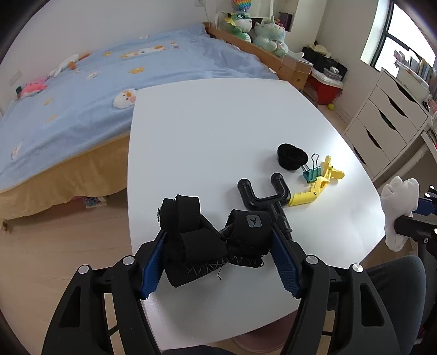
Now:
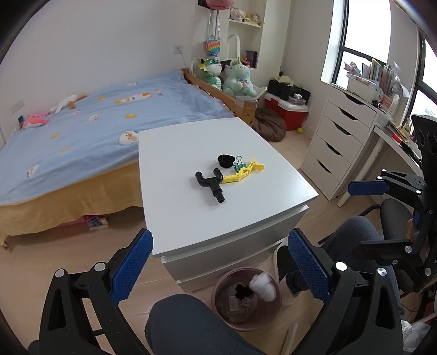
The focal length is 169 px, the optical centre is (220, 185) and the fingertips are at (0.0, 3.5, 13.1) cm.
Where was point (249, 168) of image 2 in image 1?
[327, 178]
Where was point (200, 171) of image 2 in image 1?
[248, 179]
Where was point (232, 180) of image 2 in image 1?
[305, 200]
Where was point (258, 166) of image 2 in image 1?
[336, 174]
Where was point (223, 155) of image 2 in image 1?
[287, 146]
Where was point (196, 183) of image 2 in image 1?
[240, 200]
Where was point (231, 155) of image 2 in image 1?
[302, 150]
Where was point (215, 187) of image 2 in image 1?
[282, 224]
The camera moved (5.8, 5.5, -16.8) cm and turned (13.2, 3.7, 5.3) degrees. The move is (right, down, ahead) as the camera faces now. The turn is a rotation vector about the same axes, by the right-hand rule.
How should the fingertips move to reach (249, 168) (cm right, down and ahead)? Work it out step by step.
Same point in image 1: (327, 178)
Lens distortion: too large to triangulate
Depth ≈ 34.7 cm
Right of the camera = (x − centre x) × depth ÷ focal length = (249 − 220) × 34.7 ÷ 169 = 6.0 cm
Down from the camera = (y − centre y) × depth ÷ focal length = (168 − 185) × 34.7 ÷ 169 = -3.5 cm
From the fingertips = (right, down, depth) − fingertips = (6.0, -3.5, 34.7) − (0.0, 3.5, 13.1) = (6.0, -7.0, 21.6) cm
Between the fingers? no
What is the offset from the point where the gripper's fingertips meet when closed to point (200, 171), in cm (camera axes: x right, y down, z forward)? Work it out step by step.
Same point in image 1: (248, 179)
Lens distortion: small
Without the rotation = (248, 179) rotated by (-13.2, -3.7, -5.3) degrees = (238, 216)
Shift in y = 216 − 171 = 45 px
Pixels from centre = 216 − 185 = 31 px
Depth = (focal length × move down − pixels from centre × move ahead) ÷ shift = (169 × 5.5 − 31 × (-16.8)) ÷ 45 = (929.5 − (-520.8)) ÷ 45 = 1450.3 ÷ 45 = 32.2 cm
Right of the camera = (x − centre x) × depth ÷ focal length = (200 − 220) × 32.2 ÷ 169 = -3.8 cm
Down from the camera = (y − centre y) × depth ÷ focal length = (171 − 185) × 32.2 ÷ 169 = -2.7 cm
From the fingertips = (right, down, depth) − fingertips = (-3.8, -2.7, 32.2) − (0.0, 3.5, 13.1) = (-3.8, -6.2, 19.1) cm
Between the fingers? no
